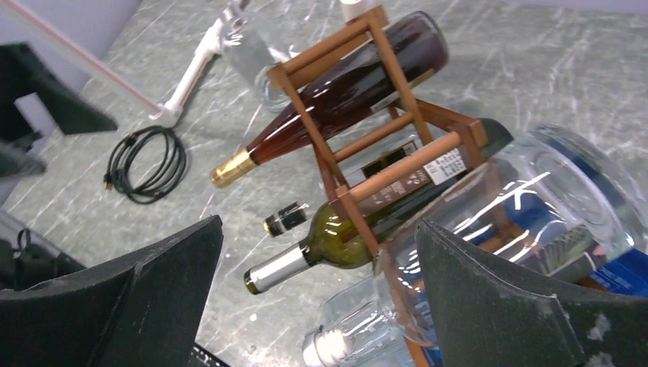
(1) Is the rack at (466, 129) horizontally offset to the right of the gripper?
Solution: Yes
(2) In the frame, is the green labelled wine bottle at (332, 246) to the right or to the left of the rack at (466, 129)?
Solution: Left
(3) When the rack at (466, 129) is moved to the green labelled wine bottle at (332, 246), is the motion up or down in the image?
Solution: Down
